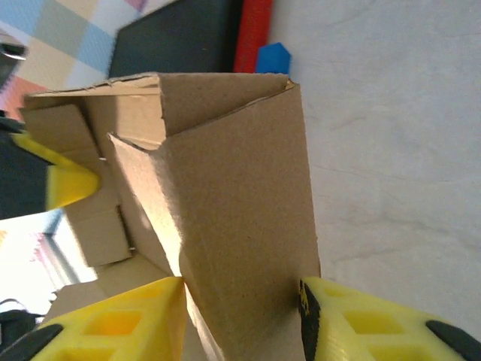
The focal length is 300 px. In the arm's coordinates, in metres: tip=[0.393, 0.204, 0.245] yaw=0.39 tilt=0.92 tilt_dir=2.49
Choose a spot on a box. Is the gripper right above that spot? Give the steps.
Box: pixel (204, 168)
Where the gripper would land: (241, 293)
Error right in the image: about 0.012 m (measured parallel to the ground, though from here the point appears left of the landing spot)
Error up in the image: about 0.029 m
Image right, in the arm's axes = (cos(yaw), sin(yaw)) = (cos(0.39), sin(0.39)) = (0.925, 0.380)
Image up, in the arm's axes = (-sin(yaw), cos(yaw)) = (-0.380, 0.925)
Move = error right * image right + error up * image up = 0.012 * (0.925, 0.380) + 0.029 * (-0.380, 0.925) = (0.000, 0.031) m
Target = tip + move = (0.393, 0.204) + (0.000, 0.031) = (0.393, 0.235) m
Length of the move = sqrt(0.000^2 + 0.031^2) = 0.031 m
Lined up (within 0.02 m)? 0.031 >= 0.02, so no
